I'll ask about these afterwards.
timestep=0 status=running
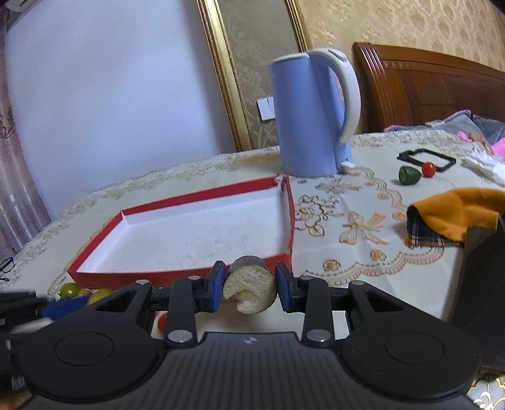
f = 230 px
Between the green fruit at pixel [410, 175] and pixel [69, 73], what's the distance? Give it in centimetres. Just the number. 139.8
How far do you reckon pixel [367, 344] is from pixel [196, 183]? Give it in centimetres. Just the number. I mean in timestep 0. 52.6
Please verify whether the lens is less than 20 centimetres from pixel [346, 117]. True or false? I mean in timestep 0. False.
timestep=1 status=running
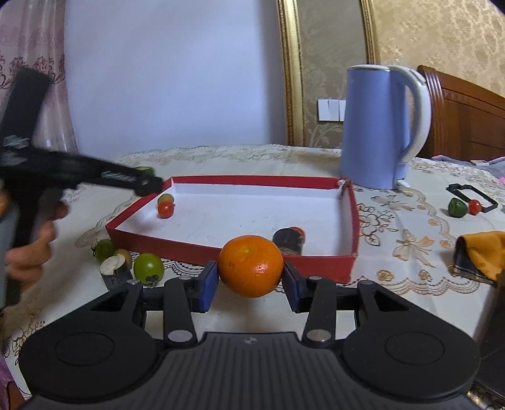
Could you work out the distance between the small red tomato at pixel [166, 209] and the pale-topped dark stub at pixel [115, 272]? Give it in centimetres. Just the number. 15.4
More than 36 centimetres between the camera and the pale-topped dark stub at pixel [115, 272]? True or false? False.
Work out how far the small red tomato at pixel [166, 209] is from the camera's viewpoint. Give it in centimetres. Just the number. 34.8
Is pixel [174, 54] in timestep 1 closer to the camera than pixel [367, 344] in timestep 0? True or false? False.
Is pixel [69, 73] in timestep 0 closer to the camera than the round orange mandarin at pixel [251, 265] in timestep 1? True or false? False.
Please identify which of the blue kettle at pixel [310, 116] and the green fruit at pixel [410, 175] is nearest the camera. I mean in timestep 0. green fruit
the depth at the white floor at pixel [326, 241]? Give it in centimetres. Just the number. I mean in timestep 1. 27.1
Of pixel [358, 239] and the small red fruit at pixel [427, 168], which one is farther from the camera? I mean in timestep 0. small red fruit at pixel [427, 168]
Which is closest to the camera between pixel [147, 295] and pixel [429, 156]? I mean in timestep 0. pixel [147, 295]
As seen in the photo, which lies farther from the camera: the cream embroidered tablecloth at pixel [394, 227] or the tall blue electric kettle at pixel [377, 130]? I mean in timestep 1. tall blue electric kettle
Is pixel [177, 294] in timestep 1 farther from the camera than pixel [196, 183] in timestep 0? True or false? False.
